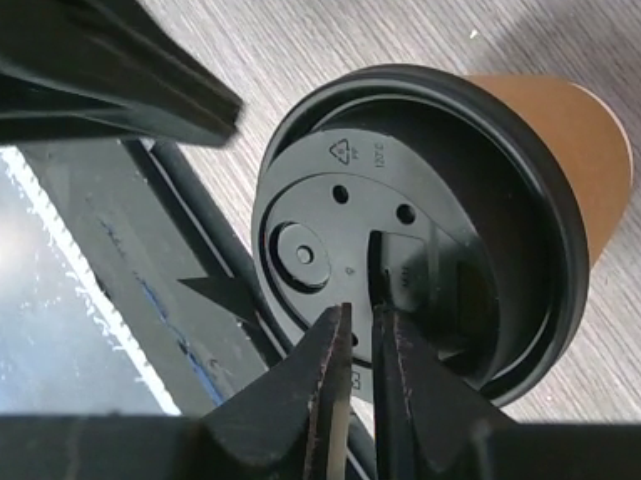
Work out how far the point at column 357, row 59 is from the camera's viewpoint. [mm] Maybe 266mm.
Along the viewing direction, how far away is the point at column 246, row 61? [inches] Close to 12.1in.
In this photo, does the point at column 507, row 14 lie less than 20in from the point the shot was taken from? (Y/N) Y
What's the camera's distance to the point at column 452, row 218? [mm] 125mm or so.
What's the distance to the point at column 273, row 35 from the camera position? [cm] It's roughly 29.2cm from the lens.
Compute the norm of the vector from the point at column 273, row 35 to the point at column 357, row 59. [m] Around 0.047m.
